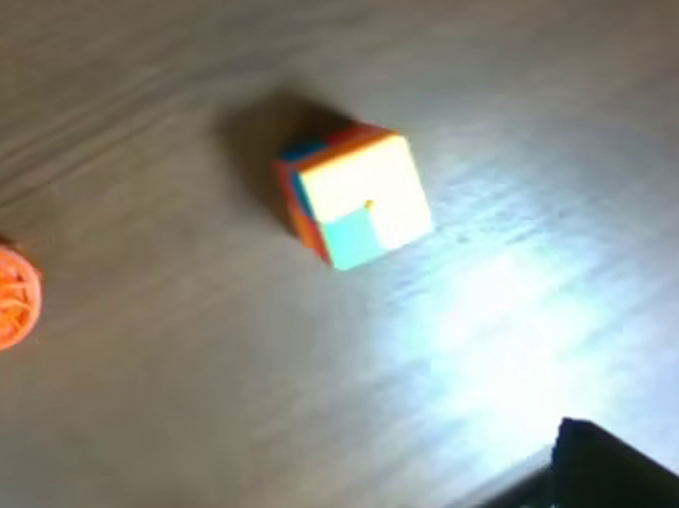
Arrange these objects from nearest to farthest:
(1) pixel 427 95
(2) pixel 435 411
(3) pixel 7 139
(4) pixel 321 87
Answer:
1. (3) pixel 7 139
2. (4) pixel 321 87
3. (1) pixel 427 95
4. (2) pixel 435 411

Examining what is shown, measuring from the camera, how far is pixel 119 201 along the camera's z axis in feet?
1.000

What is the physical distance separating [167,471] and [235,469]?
3.9 centimetres

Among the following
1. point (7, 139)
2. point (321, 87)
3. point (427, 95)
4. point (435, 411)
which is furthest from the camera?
point (435, 411)

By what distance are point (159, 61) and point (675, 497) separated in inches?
10.72

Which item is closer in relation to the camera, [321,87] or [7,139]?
[7,139]

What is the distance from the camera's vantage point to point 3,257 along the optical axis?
27.4 centimetres

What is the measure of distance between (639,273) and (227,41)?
0.946 ft

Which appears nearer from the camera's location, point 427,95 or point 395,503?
point 427,95

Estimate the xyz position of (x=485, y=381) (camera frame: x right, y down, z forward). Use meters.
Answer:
(0.085, 0.076, 0.413)

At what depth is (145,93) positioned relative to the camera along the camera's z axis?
0.294m

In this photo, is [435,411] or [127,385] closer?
[127,385]

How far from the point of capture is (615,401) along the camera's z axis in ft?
1.487

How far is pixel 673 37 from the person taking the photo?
386 millimetres

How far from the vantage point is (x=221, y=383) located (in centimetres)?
35.3

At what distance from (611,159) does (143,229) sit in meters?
0.267

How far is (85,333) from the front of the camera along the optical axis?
318 mm

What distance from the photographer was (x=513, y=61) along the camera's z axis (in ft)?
1.170

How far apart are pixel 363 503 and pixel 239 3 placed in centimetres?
29.8

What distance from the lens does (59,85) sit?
0.917 ft

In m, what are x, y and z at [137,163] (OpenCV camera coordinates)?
(-0.098, -0.044, 0.302)

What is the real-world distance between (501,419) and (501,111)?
0.190 metres

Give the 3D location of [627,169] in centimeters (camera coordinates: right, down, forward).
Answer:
(16.3, -5.0, 40.3)
